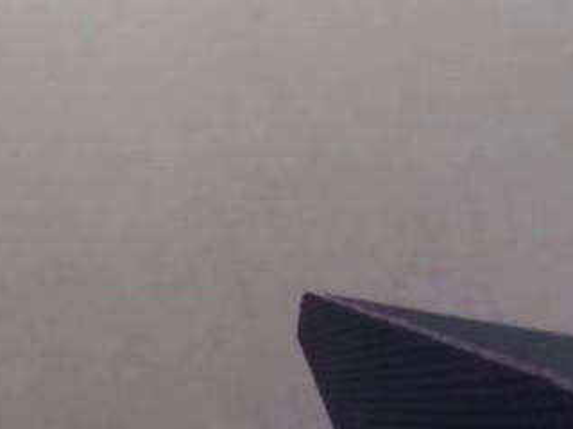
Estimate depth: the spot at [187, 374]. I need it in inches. ~8.1 in
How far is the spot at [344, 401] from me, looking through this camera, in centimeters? ~10.1 cm
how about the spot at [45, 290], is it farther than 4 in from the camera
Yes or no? yes
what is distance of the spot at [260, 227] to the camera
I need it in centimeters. ~22.6 cm
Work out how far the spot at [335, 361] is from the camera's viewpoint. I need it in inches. ~4.1 in
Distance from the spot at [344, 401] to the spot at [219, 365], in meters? ~0.116 m
